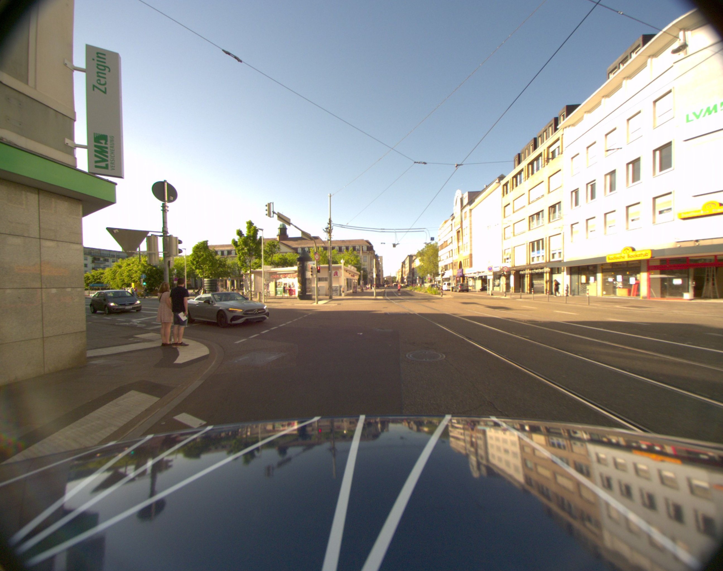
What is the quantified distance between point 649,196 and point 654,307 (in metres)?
7.72

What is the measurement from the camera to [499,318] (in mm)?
11100

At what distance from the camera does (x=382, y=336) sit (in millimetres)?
7909

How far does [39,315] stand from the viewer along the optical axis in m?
4.40

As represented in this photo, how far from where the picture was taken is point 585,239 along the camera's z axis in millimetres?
21923

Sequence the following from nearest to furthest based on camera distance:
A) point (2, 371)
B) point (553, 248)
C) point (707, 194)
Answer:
point (2, 371) < point (707, 194) < point (553, 248)

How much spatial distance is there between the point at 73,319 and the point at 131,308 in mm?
16045

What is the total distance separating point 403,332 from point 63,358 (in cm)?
779

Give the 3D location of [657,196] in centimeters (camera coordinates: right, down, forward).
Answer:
(1858, -576, 1600)

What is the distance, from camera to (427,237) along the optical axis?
925 inches

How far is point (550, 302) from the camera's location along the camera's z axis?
754 inches

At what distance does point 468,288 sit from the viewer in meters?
44.6

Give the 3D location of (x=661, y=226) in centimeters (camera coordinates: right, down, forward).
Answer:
(1864, -387, 1585)

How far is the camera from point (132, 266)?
4570 cm

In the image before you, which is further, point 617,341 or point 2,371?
point 617,341

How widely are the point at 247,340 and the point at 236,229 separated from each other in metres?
21.5

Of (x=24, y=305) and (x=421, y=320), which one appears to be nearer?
(x=24, y=305)

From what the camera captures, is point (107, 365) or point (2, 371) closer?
point (2, 371)

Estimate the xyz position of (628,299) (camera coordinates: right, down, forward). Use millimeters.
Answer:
(18613, 797, 17796)

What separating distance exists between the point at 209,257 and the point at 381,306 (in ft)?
82.7

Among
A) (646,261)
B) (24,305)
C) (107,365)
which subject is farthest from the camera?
(646,261)

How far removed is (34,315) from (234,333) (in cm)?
526

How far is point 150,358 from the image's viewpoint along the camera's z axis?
6.15m
